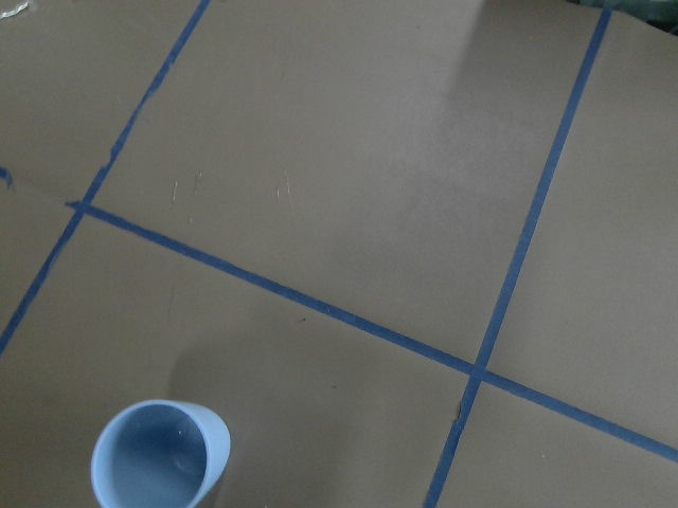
the point at (559, 270) camera depth:
44.2 cm.
the point at (587, 36) distance to camera:
50.1 cm.
the point at (88, 225) depth value:
46.5 cm.
camera range to the point at (529, 307):
43.5 cm.
estimated depth of the point at (289, 243):
45.6 cm.
the point at (654, 84) z-depth:
48.6 cm.
